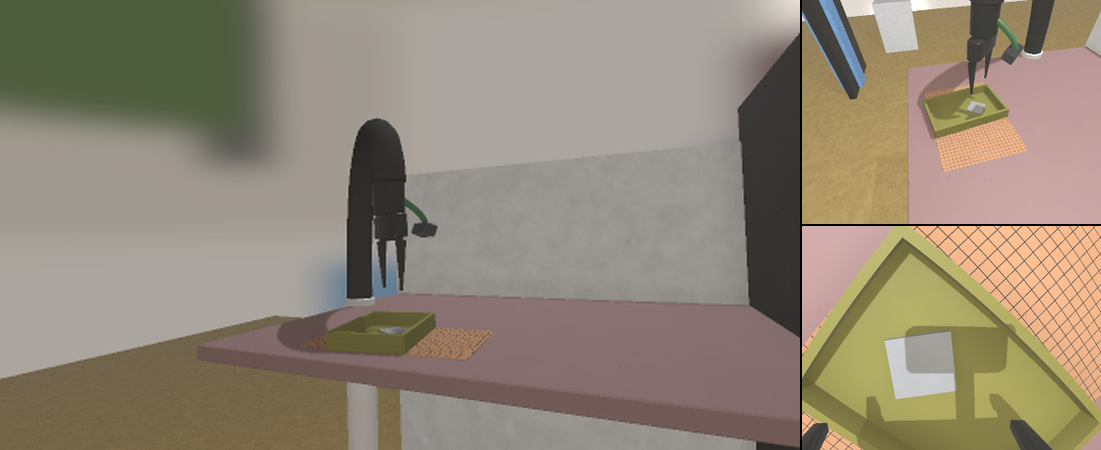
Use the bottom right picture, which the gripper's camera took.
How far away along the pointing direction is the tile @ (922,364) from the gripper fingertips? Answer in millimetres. Roughly 83 millimetres
